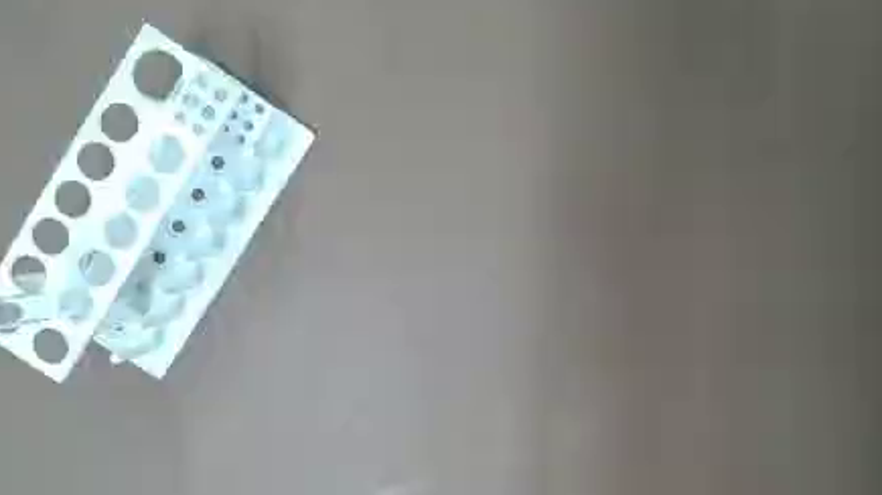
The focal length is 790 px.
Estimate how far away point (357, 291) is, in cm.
59.1
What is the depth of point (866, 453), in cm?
61.8
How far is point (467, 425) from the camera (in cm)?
61.0
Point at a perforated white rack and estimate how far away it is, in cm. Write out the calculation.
Pixel: (177, 163)
Endpoints: (45, 374), (232, 77)
Size in pixels = √((232 − 45)² + (374 − 77)²) = 351 px
Actual size ≈ 22.0 cm
Depth = focal length × actual size ÷ size in pixels = 790 × 22.0 ÷ 351 = 49.5 cm
